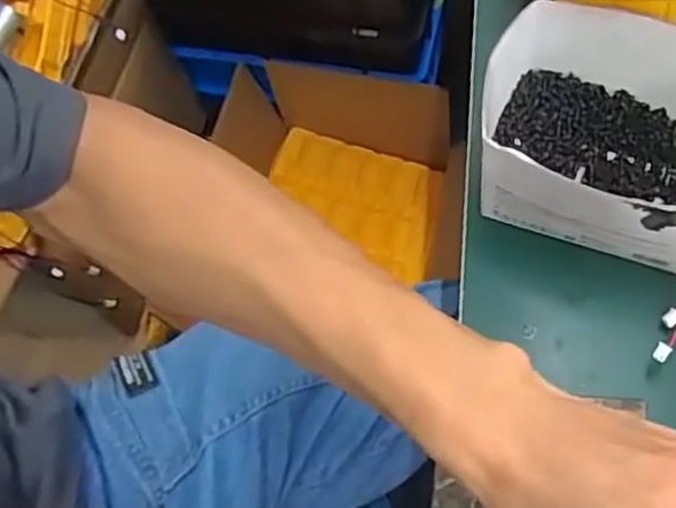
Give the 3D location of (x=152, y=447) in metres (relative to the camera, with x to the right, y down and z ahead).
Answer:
(-0.109, 0.121, 0.515)

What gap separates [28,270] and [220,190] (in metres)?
0.54

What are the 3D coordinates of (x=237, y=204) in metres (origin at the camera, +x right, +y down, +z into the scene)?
(-0.038, -0.020, 0.317)

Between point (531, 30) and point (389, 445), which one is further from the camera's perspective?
point (389, 445)

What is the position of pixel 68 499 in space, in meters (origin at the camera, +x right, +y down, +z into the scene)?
(-0.146, 0.139, 0.482)

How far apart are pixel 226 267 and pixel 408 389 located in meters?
0.09

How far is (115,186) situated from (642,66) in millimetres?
263

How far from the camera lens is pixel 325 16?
908mm

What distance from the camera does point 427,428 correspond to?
0.28 m

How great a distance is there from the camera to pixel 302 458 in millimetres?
515

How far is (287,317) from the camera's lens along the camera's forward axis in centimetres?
30.4

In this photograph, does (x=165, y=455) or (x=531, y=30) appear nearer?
(x=531, y=30)

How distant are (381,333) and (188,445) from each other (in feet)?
0.84

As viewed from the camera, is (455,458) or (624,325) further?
(624,325)

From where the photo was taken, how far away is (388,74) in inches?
38.34

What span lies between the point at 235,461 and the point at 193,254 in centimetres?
22.6

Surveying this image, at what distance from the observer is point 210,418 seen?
50.5cm

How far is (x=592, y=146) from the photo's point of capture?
0.40 m

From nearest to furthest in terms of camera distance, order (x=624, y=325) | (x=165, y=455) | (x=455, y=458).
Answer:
1. (x=455, y=458)
2. (x=624, y=325)
3. (x=165, y=455)

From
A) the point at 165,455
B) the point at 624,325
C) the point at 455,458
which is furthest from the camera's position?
the point at 165,455

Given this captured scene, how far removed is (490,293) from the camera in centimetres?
40.2

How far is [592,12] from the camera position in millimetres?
354

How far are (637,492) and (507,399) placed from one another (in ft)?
0.19
